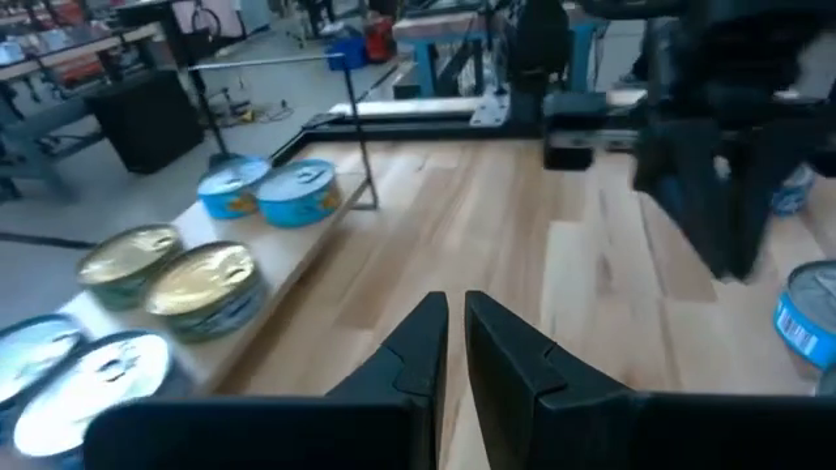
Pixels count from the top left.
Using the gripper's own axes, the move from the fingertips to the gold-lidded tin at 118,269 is 26.5cm left, 8.9cm down and 22.5cm forward.
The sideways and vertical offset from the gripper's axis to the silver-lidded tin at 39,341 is 27.6cm left and 11.1cm down.
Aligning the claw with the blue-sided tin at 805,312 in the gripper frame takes 23.7cm right and 8.1cm down.
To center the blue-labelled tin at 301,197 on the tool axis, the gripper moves 12.7cm left and 4.7cm down.
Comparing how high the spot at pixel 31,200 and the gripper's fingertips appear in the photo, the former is higher.
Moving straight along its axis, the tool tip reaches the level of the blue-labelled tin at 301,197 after 30.1cm.
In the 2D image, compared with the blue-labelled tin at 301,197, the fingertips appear lower.
